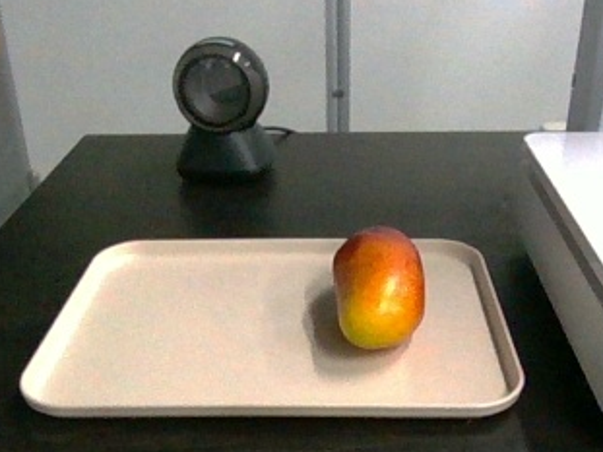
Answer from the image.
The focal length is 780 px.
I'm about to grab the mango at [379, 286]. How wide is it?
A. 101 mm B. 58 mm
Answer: B.
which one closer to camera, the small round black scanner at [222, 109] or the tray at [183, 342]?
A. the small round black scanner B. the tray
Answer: B.
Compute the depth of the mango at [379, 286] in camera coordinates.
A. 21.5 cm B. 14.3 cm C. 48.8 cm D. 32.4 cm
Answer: C.
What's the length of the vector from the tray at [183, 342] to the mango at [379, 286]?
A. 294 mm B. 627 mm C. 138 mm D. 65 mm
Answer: C.
